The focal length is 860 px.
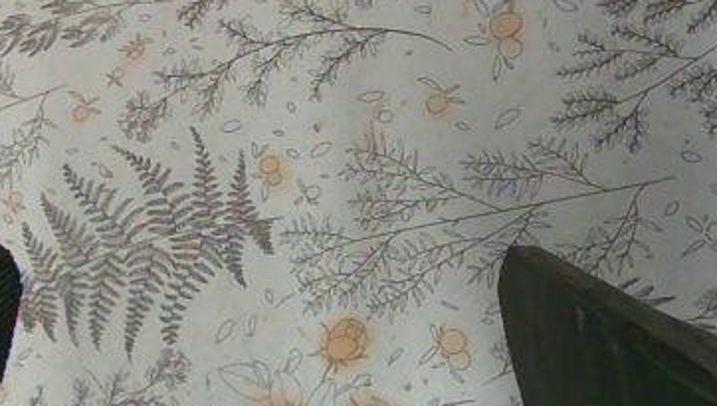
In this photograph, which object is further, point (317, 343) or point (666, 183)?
point (317, 343)

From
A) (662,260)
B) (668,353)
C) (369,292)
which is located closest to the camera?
(668,353)

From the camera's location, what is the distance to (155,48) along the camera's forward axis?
15.93 inches

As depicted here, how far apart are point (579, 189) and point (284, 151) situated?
12.5cm

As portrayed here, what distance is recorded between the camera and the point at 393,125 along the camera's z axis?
0.37 metres

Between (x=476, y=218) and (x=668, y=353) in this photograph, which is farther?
(x=476, y=218)

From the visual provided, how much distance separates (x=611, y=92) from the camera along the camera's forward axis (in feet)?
1.13

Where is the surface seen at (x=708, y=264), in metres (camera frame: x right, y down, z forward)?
(0.126, 0.022, 0.329)

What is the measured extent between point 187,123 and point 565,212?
0.17 m

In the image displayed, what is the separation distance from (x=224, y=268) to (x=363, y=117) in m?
0.09

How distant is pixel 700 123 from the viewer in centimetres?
33.4

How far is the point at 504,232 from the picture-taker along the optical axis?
13.80 inches

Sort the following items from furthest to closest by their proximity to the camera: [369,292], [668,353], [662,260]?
1. [369,292]
2. [662,260]
3. [668,353]

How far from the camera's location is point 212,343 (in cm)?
38.1

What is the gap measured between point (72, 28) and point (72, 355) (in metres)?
0.16

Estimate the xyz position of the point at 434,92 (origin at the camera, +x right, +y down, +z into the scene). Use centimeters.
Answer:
(3.1, -4.7, 36.4)

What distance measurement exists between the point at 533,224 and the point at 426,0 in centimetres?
10.5

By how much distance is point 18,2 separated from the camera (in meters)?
0.43

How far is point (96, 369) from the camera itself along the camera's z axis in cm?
39.6

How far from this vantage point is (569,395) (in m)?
0.12

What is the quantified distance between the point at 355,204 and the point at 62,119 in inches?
6.29

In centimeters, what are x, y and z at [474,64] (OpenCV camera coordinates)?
(4.7, -5.8, 36.0)
